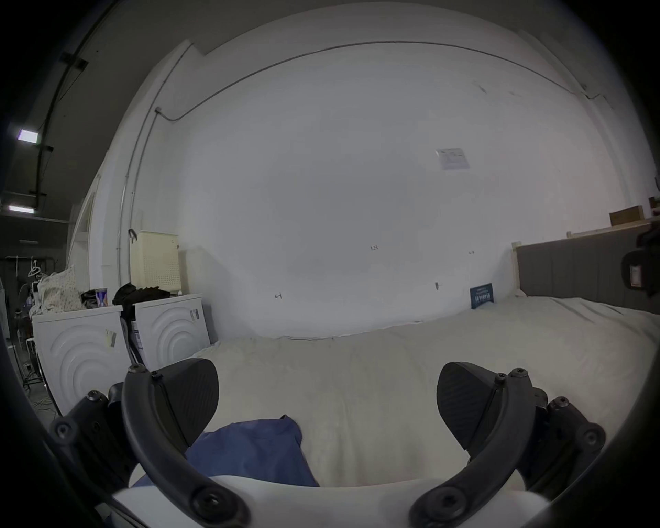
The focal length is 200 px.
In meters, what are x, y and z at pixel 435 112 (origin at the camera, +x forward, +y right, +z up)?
(1.036, 0.790, 1.149)

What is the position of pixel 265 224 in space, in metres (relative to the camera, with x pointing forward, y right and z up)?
(1.261, -0.436, 0.274)

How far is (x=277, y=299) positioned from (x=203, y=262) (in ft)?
2.443

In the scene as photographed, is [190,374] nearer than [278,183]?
Yes

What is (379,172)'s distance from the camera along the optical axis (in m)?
1.122

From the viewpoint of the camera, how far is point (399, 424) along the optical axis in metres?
0.308

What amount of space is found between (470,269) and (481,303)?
232 millimetres

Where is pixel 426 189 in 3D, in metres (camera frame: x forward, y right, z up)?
(1.066, 0.597, 0.469)

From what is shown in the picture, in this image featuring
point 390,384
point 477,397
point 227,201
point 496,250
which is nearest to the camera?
point 477,397

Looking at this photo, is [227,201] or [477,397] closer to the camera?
[477,397]

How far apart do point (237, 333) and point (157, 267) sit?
2.596ft

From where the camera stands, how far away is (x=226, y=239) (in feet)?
4.363

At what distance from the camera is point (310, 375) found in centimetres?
60.8

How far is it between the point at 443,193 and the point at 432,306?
704 mm

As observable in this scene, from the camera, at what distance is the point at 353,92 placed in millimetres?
1153

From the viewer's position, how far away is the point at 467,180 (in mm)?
1008

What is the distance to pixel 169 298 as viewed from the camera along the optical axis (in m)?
0.930

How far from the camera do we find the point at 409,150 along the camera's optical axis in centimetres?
108.4

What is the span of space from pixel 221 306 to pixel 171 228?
1.003 meters

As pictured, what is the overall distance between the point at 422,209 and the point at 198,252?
169.9cm

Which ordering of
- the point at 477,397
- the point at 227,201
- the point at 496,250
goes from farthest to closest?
the point at 227,201
the point at 496,250
the point at 477,397

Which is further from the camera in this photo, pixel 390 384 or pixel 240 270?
pixel 240 270

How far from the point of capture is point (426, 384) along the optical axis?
427mm
